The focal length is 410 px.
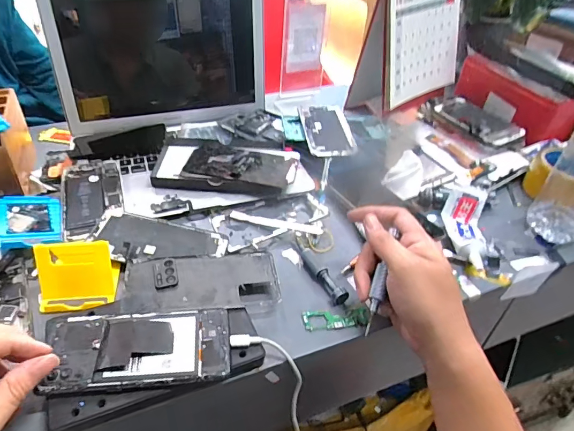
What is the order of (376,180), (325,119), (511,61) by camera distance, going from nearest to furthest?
(376,180) < (325,119) < (511,61)

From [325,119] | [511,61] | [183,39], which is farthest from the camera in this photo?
[183,39]

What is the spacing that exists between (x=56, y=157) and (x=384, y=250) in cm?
48.2

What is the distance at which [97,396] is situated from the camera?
32.0cm

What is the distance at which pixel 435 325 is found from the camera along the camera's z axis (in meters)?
0.36

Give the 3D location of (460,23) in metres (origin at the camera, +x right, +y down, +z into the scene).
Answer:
(0.328, -0.365, 0.805)

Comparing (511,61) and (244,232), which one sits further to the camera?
(511,61)

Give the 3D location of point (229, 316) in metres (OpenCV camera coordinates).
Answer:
(-0.054, 0.095, 0.384)

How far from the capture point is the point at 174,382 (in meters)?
0.33

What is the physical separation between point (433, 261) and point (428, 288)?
0.080 feet

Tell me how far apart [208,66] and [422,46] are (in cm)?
173.5

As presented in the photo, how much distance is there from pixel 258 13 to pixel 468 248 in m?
0.46

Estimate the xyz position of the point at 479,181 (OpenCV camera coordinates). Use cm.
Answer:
(28.1, -5.0, 62.4)

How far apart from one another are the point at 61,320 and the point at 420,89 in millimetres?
693

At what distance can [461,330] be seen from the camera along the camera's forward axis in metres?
0.36

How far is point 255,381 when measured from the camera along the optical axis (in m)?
0.74

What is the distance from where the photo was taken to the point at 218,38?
2281 millimetres

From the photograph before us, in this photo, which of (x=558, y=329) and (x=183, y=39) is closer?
(x=558, y=329)

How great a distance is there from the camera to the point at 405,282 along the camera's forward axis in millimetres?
369

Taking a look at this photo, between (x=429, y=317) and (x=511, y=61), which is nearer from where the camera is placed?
(x=429, y=317)

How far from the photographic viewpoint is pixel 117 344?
349 millimetres

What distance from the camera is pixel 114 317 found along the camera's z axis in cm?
37.1

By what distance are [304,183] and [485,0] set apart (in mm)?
511
